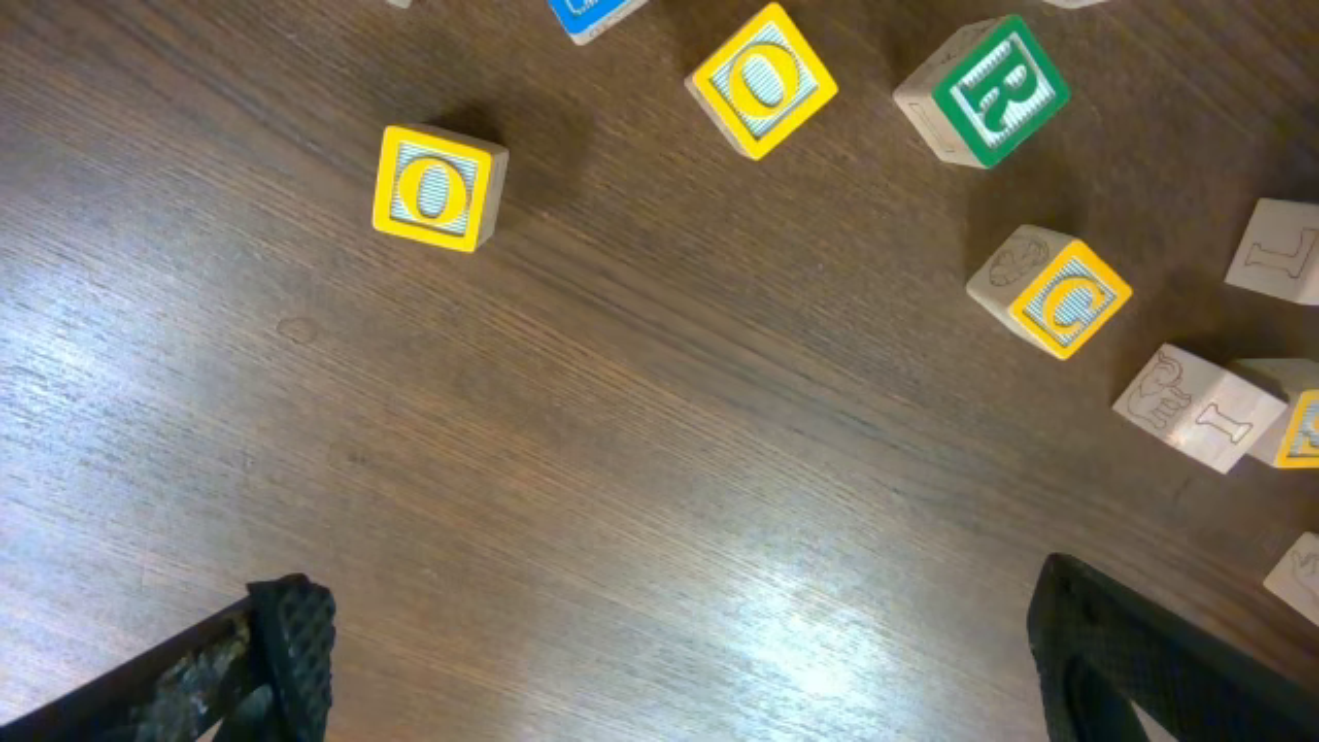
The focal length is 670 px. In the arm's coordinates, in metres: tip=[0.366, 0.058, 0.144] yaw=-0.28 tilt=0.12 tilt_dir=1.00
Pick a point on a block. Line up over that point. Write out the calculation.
Block: pixel (763, 85)
Going straight down, the gripper lands at: (643, 323)
Error right in the image ≈ 0.033 m
Error up in the image ≈ 0.076 m
Image right, in the arm's axes = (cos(yaw), sin(yaw)) = (cos(-0.28), sin(-0.28)) = (0.961, -0.276)
Image up, in the arm's axes = (-sin(yaw), cos(yaw)) = (0.276, 0.961)
Move = error right · image right + error up · image up = 0.033 · (0.961, -0.276) + 0.076 · (0.276, 0.961) = (0.053, 0.064) m
Goal = tip + move = (0.366, 0.058) + (0.053, 0.064) = (0.419, 0.122) m
Length of the move = √(0.053² + 0.064²) = 0.083 m
Lined up before the move (within 0.02 m)? 0.083 ≥ 0.02, so no
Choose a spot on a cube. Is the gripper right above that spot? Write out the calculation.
Cube: pixel (442, 172)
Going straight down, the gripper lands at: (643, 323)
Error right in the image ≈ -0.057 m
Error up in the image ≈ 0.053 m
Image right, in the arm's axes = (cos(yaw), sin(yaw)) = (cos(-0.28), sin(-0.28)) = (0.961, -0.276)
Image up, in the arm's axes = (-sin(yaw), cos(yaw)) = (0.276, 0.961)
Move = error right · image right + error up · image up = -0.057 · (0.961, -0.276) + 0.053 · (0.276, 0.961) = (-0.040, 0.067) m
Goal = tip + move = (0.366, 0.058) + (-0.040, 0.067) = (0.326, 0.125) m
Length of the move = √((-0.040)² + 0.067²) = 0.078 m
Lined up (within 0.02 m)? 0.078 ≥ 0.02, so no
